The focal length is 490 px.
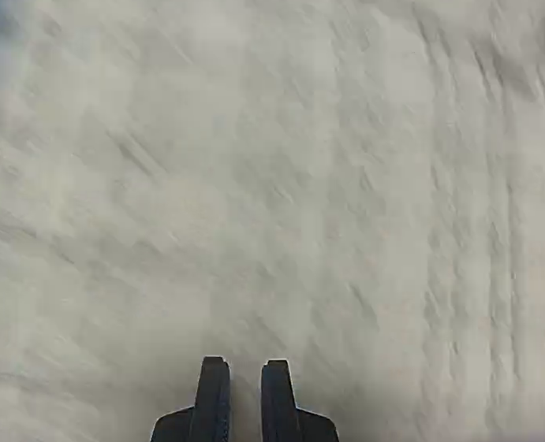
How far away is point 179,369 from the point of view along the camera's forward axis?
150 mm

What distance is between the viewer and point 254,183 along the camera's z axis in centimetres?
17.1

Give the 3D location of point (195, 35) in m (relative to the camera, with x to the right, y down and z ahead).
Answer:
(-0.029, -0.071, 0.175)

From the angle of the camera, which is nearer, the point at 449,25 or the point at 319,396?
the point at 319,396

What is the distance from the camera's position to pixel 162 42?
0.557ft

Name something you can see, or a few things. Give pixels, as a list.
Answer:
- beige ribbed knit garment (317, 171)

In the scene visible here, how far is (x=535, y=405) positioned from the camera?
0.642 ft

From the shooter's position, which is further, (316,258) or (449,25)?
(449,25)

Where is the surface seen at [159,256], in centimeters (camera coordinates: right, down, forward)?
(-3.7, 1.1, 15.5)

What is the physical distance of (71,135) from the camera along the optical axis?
5.98 inches

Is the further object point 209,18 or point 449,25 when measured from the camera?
point 449,25

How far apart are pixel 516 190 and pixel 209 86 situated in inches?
6.11

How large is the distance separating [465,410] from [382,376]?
0.046m

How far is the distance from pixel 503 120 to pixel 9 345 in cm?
24.0

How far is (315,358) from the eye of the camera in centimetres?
16.5

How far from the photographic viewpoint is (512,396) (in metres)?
0.191

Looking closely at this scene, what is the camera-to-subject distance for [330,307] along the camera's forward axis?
172 mm

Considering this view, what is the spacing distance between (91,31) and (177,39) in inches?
1.29
